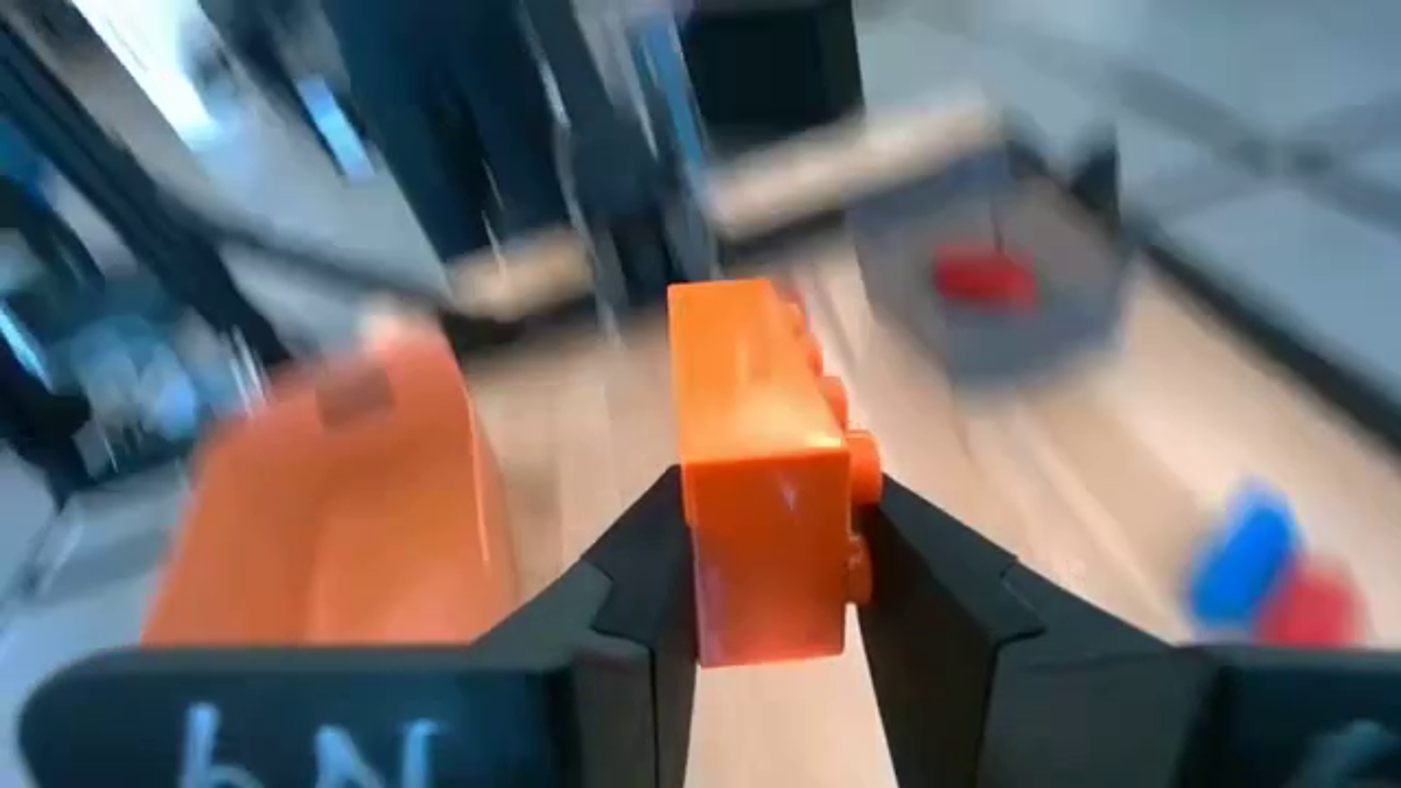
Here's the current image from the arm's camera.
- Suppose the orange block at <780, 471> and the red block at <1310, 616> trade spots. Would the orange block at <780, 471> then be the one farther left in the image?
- No.
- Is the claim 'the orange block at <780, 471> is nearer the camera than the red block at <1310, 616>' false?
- No.
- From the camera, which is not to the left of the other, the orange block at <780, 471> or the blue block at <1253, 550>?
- The blue block.
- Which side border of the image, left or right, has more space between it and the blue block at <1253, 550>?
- Left.
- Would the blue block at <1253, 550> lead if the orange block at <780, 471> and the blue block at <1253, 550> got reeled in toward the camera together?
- No.
